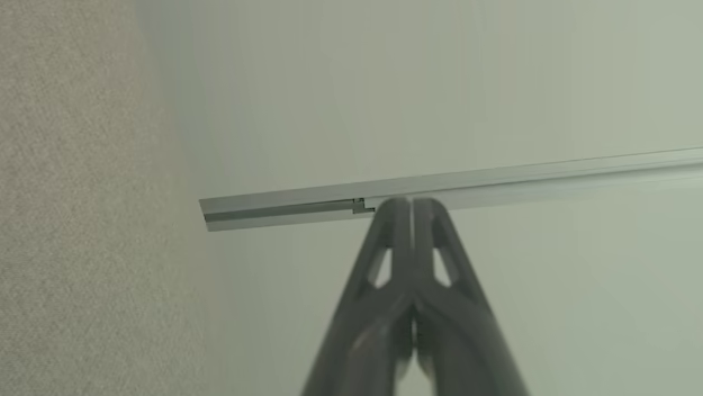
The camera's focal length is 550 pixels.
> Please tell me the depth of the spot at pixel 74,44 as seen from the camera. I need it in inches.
~12.3in
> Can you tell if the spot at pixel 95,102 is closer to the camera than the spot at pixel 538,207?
Yep
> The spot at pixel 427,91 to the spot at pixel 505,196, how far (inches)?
~8.5in
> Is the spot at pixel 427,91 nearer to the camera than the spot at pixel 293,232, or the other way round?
The spot at pixel 427,91
